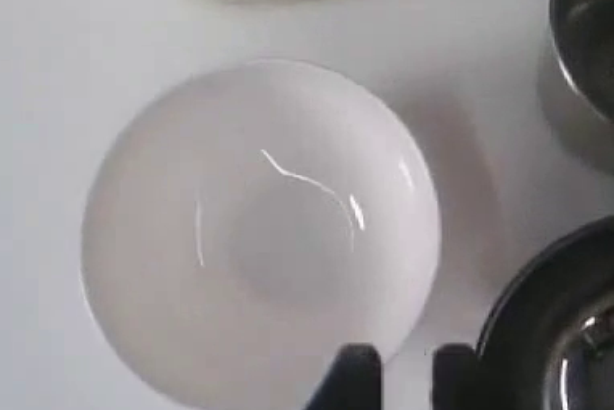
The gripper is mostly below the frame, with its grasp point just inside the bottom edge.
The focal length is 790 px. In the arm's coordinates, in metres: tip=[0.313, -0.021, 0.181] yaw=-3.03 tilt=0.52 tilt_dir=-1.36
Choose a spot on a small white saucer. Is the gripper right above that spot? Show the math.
Small white saucer: pixel (264, 225)
Spot straight below the gripper: (426, 351)
Error right in the image ≈ -0.062 m
Error up in the image ≈ 0.046 m
Image right, in the arm's axes = (cos(yaw), sin(yaw)) = (cos(-3.03), sin(-3.03)) = (-0.994, -0.111)
Image up, in the arm's axes = (-sin(yaw), cos(yaw)) = (0.111, -0.994)
Move = error right × image right + error up × image up = -0.062 × (-0.994, -0.111) + 0.046 × (0.111, -0.994) = (0.067, -0.039) m
Target = tip + move = (0.313, -0.021) + (0.067, -0.039) = (0.380, -0.060) m
Distance to move = √(0.067² + (-0.039)²) = 0.078 m
Lined up (within 0.02 m)? 0.078 ≥ 0.02, so no
